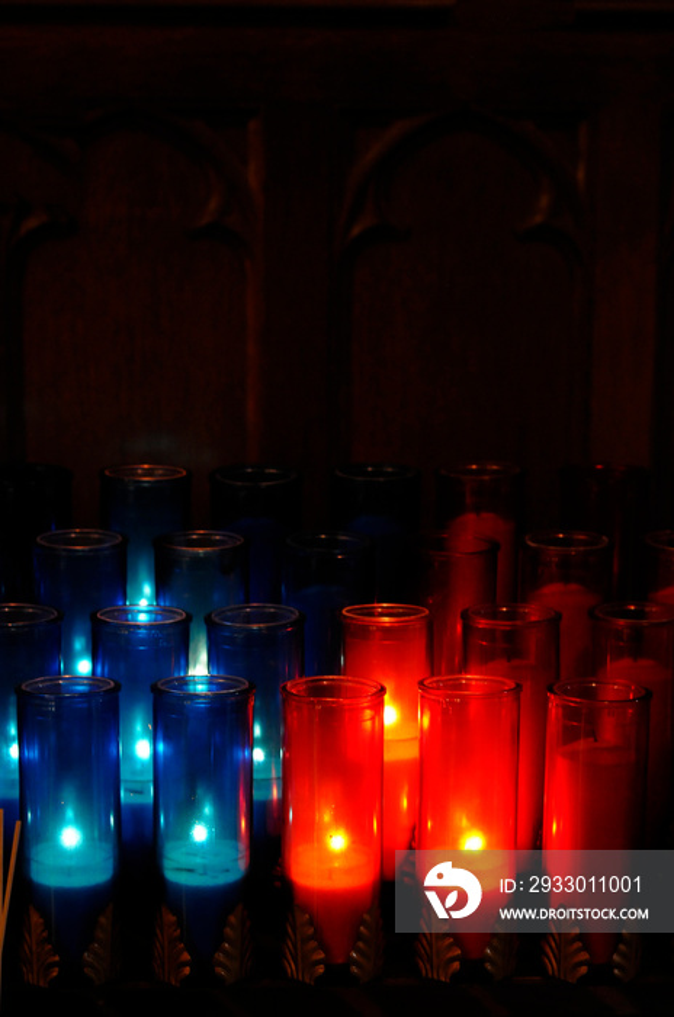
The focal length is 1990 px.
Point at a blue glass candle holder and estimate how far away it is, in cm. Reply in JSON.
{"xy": [202, 804], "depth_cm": 133.9}
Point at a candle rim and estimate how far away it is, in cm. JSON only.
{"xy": [599, 701], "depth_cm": 134.2}
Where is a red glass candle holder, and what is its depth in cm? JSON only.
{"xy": [331, 804], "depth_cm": 134.5}
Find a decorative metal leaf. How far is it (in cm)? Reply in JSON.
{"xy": [301, 949], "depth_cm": 133.7}
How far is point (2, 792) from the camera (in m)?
1.42
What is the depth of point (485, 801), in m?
1.35
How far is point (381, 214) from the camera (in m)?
1.91
